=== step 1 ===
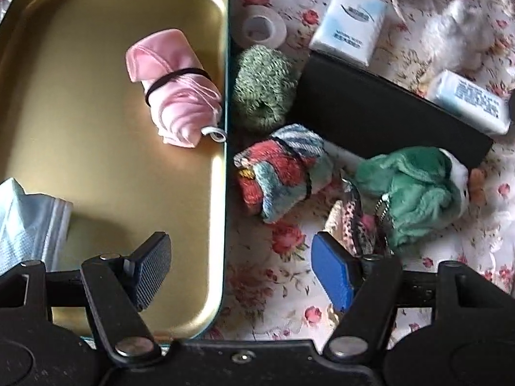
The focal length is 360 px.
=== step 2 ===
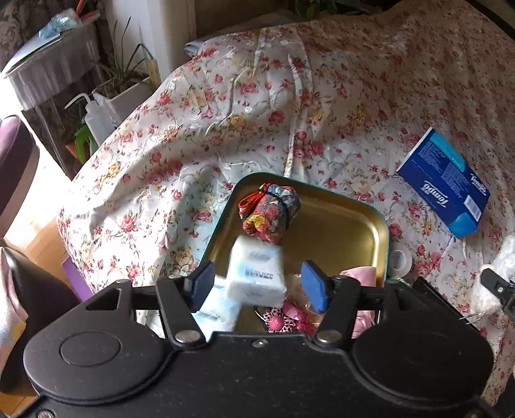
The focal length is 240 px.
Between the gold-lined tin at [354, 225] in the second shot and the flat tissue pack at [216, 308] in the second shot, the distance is 7.9 inches.
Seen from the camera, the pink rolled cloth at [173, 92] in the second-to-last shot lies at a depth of 9.1 inches.
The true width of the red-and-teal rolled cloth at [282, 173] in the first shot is 2.6 inches.
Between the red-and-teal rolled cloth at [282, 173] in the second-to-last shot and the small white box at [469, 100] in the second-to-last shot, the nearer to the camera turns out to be the red-and-teal rolled cloth.
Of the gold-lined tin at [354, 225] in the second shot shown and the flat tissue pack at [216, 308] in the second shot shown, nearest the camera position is the flat tissue pack.
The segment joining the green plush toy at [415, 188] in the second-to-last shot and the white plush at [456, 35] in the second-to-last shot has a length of 6.4 inches.
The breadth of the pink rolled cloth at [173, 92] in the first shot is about 1.9 inches.
